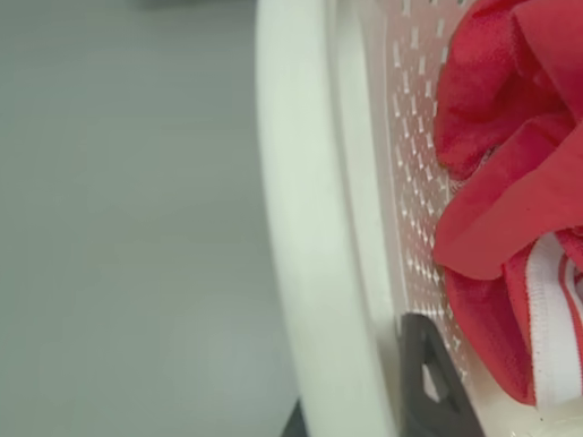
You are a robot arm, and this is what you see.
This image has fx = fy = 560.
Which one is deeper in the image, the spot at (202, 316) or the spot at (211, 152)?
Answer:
The spot at (211, 152).
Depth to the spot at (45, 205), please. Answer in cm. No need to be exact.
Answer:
About 44 centimetres.
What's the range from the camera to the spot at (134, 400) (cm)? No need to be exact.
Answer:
About 38 centimetres.
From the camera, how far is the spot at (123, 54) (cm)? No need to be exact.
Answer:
About 46 centimetres.
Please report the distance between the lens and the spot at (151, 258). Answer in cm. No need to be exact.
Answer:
About 41 centimetres.
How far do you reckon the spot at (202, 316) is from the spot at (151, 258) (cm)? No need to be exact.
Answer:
About 6 centimetres.
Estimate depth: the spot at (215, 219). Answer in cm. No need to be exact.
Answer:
About 40 centimetres.
